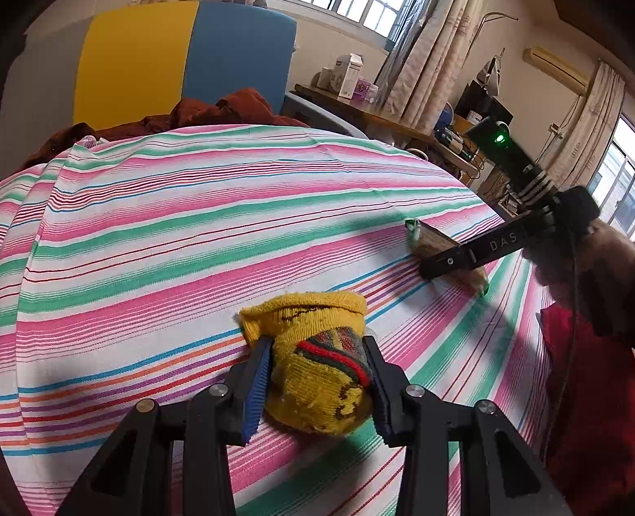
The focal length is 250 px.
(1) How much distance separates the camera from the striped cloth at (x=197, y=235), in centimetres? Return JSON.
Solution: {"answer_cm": 16.2}
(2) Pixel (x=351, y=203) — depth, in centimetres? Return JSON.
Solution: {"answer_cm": 26.4}
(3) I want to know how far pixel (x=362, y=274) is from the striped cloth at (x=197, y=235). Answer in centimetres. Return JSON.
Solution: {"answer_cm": 12.3}
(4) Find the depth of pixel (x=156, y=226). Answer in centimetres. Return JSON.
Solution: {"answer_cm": 15.4}
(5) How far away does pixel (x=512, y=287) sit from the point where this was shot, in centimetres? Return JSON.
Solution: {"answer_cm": 26.8}
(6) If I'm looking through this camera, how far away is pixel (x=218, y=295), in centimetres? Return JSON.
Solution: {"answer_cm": 13.5}
